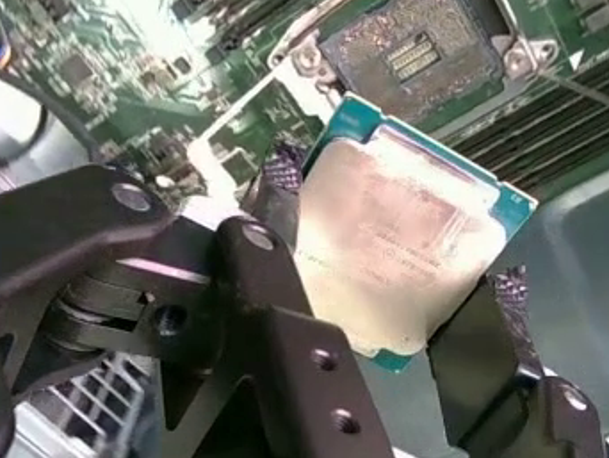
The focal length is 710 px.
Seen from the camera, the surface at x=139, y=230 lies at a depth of 0.100 meters.
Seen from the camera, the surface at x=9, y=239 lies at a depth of 0.085 meters.
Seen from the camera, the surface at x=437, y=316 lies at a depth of 0.151 meters.
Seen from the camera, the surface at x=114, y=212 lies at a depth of 0.100 meters.
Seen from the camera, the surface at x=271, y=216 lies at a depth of 0.128 meters.
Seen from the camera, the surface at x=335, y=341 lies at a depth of 0.090 meters.
